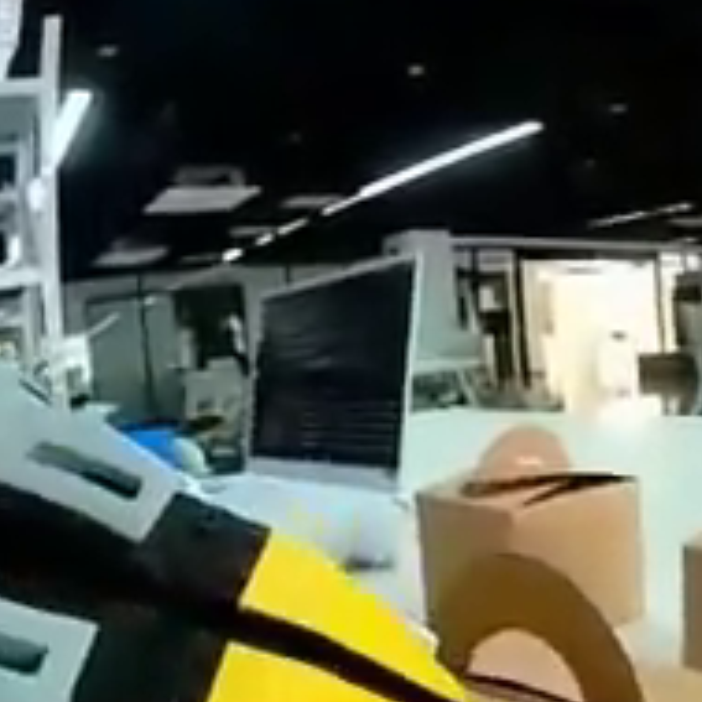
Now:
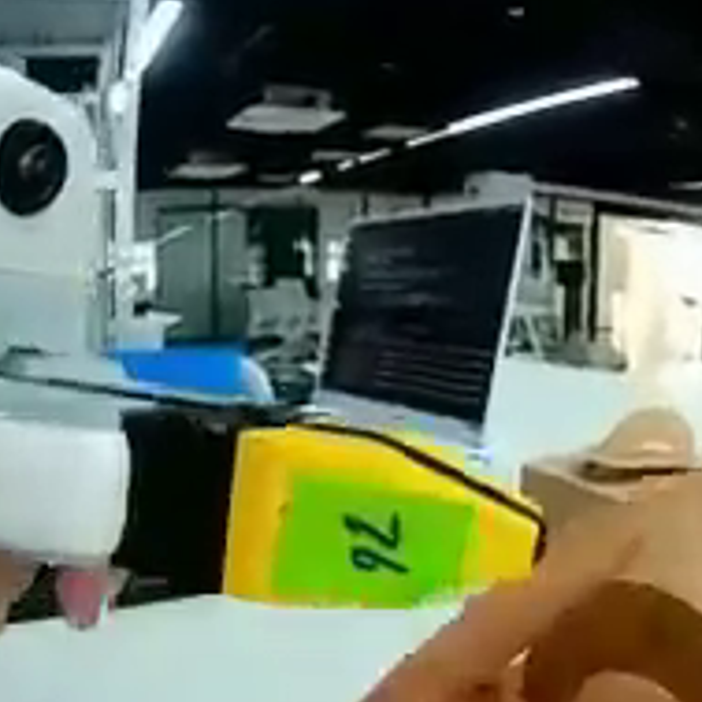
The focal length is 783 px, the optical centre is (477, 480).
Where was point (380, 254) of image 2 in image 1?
[290, 323]
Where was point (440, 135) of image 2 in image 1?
[354, 200]
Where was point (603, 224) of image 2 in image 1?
[526, 270]
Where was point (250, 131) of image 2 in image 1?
[167, 215]
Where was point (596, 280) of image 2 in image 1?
[524, 326]
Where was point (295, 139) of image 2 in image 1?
[212, 218]
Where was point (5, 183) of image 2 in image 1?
moved
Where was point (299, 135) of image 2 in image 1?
[215, 214]
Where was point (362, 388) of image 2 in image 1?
[289, 451]
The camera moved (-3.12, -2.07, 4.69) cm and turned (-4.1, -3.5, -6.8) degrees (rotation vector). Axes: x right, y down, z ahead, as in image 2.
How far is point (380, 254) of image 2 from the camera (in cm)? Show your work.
Same point in image 1: (290, 323)
Lens distortion: too large to triangulate
Estimated depth ≈ 90.4 cm
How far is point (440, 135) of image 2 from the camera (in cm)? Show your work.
Same point in image 1: (354, 200)
Lens distortion: too large to triangulate
Estimated depth ≈ 521.9 cm
